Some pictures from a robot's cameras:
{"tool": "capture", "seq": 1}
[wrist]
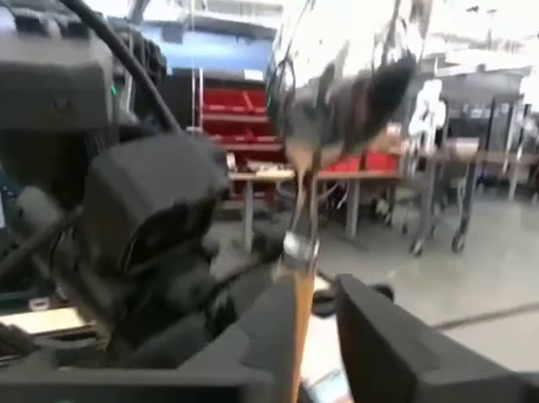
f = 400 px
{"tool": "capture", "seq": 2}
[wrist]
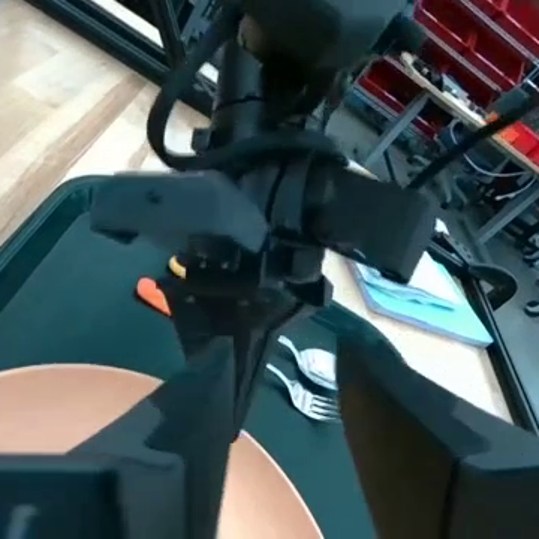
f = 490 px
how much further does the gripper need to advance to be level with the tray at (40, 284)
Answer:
190 mm
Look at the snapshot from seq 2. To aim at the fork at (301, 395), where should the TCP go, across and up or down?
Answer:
Right by 40 mm, then down by 162 mm
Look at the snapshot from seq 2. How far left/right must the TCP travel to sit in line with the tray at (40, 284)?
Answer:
Left by 136 mm
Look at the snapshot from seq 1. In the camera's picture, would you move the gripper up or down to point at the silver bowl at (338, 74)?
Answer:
Up
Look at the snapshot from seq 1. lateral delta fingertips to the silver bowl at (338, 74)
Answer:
Right by 4 mm
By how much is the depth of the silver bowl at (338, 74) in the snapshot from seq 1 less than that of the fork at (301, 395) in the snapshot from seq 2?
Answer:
281 mm
